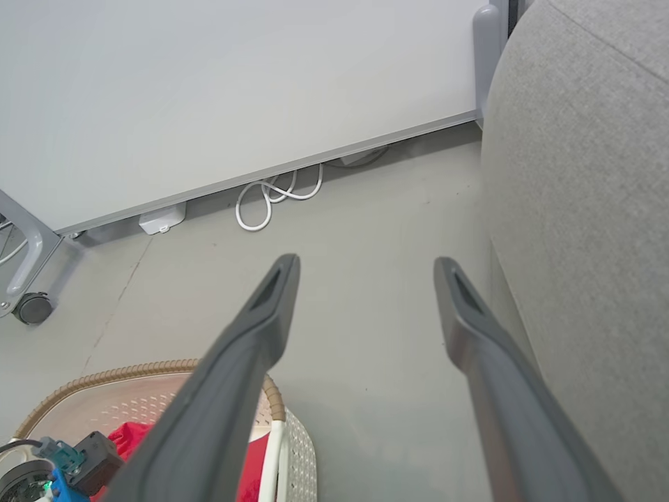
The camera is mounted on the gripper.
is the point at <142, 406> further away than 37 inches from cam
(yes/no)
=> No.
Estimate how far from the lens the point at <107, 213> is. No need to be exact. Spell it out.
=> Thirty inches.
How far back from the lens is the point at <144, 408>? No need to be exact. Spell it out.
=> Sixteen inches.
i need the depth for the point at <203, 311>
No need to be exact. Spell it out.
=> Twenty-four inches.
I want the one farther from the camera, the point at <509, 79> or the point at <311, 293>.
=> The point at <311, 293>.
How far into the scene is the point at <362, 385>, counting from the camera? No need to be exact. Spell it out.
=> Seventeen inches.
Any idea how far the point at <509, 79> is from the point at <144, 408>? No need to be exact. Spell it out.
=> Nineteen inches.
